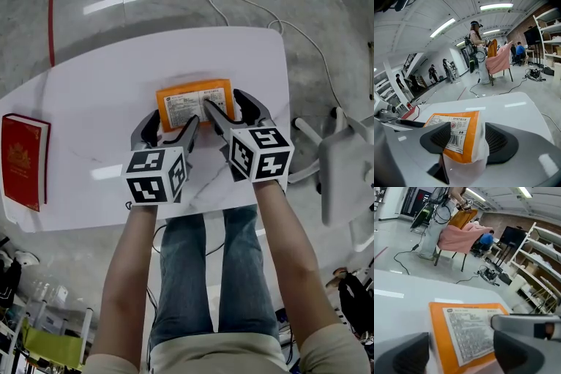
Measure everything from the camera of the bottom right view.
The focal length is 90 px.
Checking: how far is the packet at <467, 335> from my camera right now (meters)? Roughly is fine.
Approximately 0.1 m.
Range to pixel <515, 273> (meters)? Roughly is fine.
Approximately 2.7 m.
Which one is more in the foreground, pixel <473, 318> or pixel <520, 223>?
Pixel <473, 318>.
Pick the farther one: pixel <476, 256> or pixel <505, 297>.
Pixel <476, 256>.
